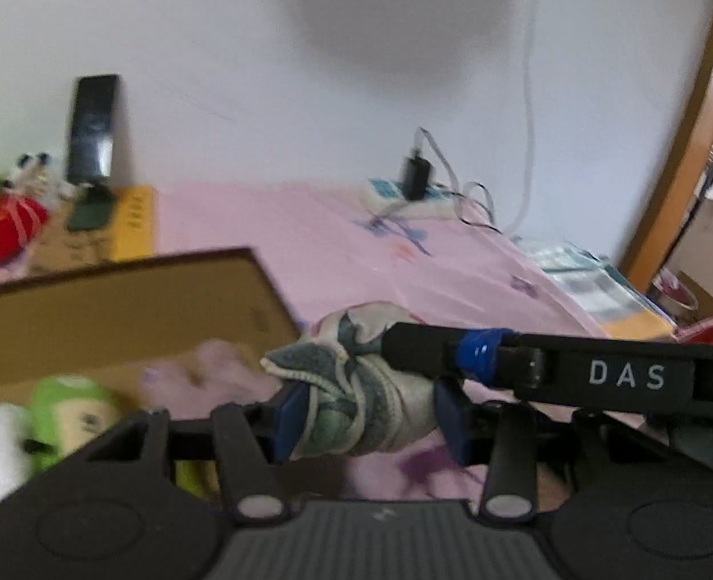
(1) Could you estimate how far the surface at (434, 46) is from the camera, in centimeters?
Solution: Approximately 66 cm.
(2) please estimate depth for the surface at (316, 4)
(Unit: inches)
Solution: Approximately 22 in.
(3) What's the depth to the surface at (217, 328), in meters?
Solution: Approximately 0.38 m.
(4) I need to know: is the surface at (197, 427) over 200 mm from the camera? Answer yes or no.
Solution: No.
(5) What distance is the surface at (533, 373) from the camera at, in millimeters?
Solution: Approximately 91 mm.
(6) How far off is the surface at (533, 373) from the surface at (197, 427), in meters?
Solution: Approximately 0.08 m.
